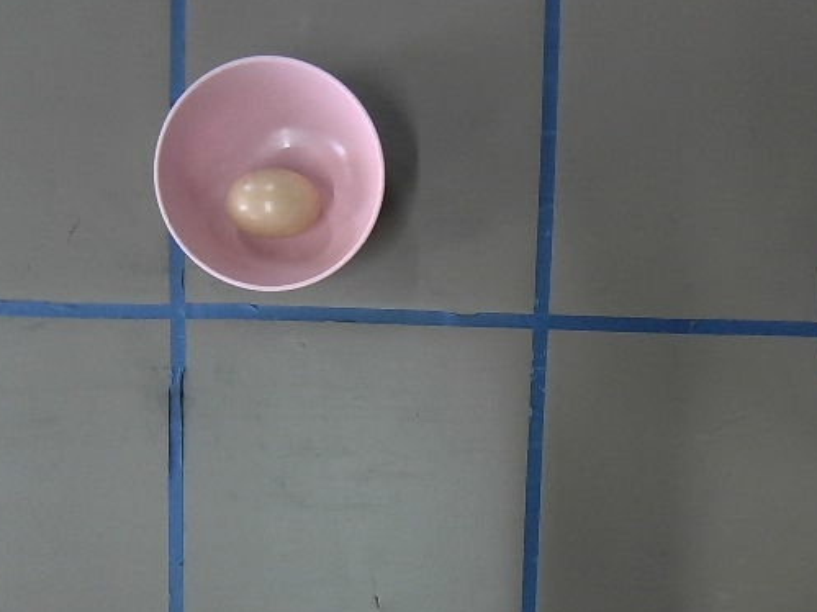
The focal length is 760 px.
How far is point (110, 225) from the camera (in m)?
0.501
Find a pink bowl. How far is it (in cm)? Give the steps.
Position in the image: (264, 110)
Opposite edges: (269, 56), (269, 290)
Span in pixels = 290 - 56 = 234 px
Actual span: about 13.5 cm
Depth = focal length * actual span / span in pixels = 760 * 13.5 / 234 = 43.8 cm
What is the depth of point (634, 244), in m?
0.494
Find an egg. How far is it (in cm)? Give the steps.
Position in the image: (270, 203)
Opposite edges: (226, 202), (320, 202)
Span in pixels = 320 - 226 = 94 px
Actual span: about 5.7 cm
Depth = focal length * actual span / span in pixels = 760 * 5.7 / 94 = 46.1 cm
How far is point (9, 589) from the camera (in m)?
0.523
